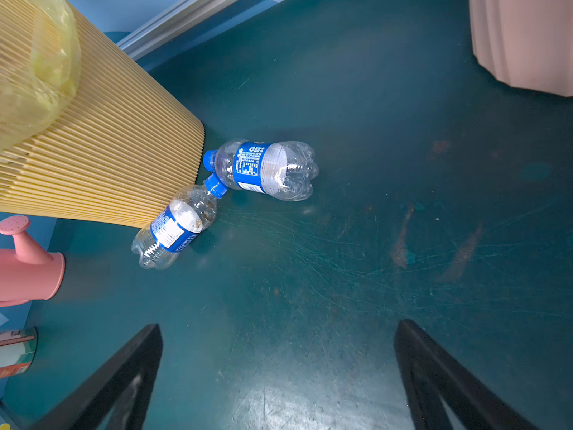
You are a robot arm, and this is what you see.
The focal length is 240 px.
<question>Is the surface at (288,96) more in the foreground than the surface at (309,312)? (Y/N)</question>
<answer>N</answer>
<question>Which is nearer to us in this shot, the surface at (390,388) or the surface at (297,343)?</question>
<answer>The surface at (390,388)</answer>
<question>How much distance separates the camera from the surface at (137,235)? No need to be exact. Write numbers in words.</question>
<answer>Thirteen inches</answer>
